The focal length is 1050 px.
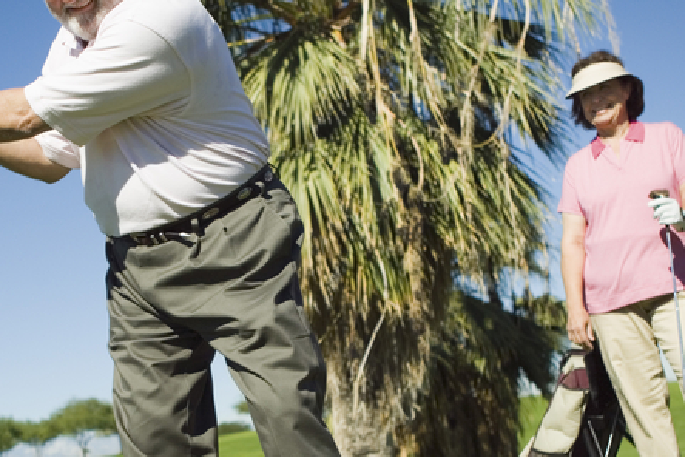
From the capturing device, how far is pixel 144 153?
2.90m

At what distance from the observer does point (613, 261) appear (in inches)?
190

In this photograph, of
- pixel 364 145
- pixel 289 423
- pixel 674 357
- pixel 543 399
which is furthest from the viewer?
pixel 543 399

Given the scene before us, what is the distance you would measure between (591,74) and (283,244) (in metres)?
2.45

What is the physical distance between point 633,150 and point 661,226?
380mm

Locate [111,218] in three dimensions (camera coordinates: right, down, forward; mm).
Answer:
(-668, -30, 2998)

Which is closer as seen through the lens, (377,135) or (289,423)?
(289,423)

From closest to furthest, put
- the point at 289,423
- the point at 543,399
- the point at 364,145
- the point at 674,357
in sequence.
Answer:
1. the point at 289,423
2. the point at 674,357
3. the point at 364,145
4. the point at 543,399

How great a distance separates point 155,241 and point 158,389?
430mm

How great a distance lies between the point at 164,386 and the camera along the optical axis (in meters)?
2.99

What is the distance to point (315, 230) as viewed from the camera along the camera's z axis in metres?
8.80

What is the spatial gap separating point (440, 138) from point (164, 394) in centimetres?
696

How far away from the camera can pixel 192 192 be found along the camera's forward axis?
9.51 ft

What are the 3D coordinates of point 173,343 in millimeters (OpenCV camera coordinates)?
(-494, 335, 3023)

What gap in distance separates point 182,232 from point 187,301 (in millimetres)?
195

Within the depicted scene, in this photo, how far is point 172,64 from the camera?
108 inches

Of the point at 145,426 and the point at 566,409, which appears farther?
the point at 566,409

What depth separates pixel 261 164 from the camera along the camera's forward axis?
307 centimetres

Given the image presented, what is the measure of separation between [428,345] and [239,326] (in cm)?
711

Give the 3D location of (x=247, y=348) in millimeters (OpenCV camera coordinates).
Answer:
(-262, 329, 2863)

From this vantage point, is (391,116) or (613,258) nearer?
(613,258)

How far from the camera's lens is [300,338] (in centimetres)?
287

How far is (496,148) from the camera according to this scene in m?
9.88
